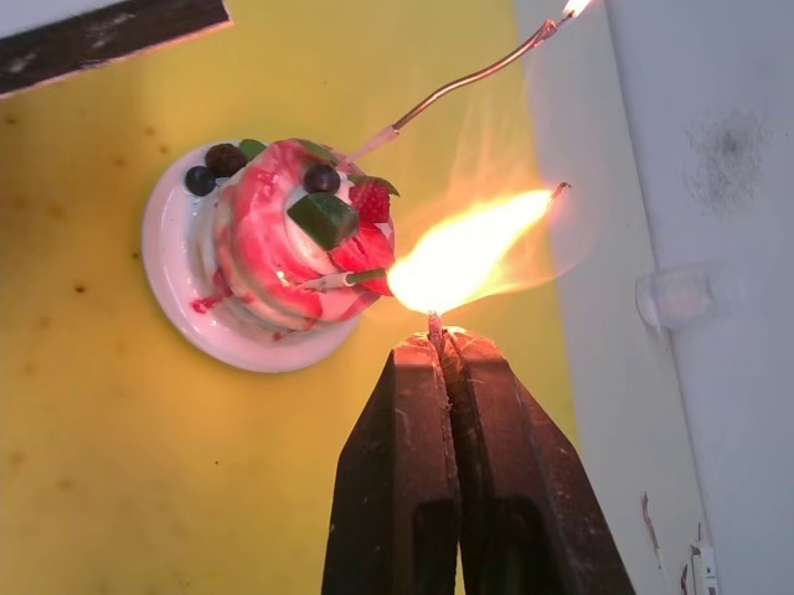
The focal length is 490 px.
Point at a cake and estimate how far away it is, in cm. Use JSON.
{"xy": [295, 217], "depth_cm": 19.0}
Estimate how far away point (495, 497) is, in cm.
6.0
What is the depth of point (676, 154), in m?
0.634
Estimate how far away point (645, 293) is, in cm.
59.1
